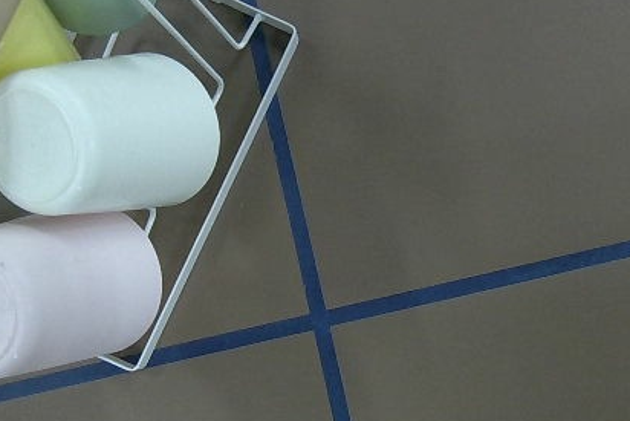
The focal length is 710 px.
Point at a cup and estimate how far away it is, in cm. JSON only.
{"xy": [29, 294], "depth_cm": 27.2}
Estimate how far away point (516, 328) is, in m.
0.42
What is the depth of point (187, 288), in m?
0.43
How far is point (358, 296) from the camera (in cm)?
42.8
